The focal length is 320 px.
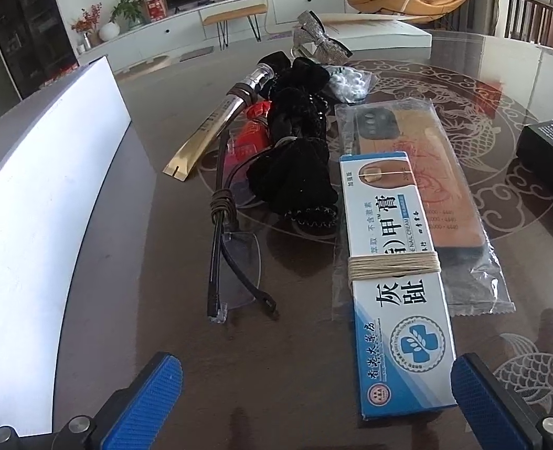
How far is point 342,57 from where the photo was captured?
1.254 feet

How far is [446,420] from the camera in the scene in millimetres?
114

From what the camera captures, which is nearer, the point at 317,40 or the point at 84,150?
the point at 84,150

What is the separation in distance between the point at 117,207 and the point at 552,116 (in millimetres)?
497

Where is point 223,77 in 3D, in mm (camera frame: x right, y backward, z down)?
(-81, -437, -218)

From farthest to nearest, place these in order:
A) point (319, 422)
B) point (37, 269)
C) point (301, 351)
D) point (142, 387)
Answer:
point (37, 269)
point (301, 351)
point (319, 422)
point (142, 387)

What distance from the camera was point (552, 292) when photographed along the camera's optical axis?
0.14 m

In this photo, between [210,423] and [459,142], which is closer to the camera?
[210,423]

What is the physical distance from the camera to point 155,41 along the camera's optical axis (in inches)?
95.71

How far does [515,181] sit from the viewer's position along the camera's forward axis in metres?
0.21

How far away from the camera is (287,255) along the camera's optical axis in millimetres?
196

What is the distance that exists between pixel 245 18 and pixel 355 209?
282.9 centimetres

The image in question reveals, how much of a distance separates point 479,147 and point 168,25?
294.3 cm

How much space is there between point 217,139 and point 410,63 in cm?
29.7

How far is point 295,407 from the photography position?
13.4cm

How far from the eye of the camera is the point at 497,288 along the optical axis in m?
0.15

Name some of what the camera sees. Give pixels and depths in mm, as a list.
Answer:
- blue-and-white cream box [395, 283]: 138 mm
- glossy dark table [123, 225]: 248 mm

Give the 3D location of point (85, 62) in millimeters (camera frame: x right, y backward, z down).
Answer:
(-1852, -2412, -1590)
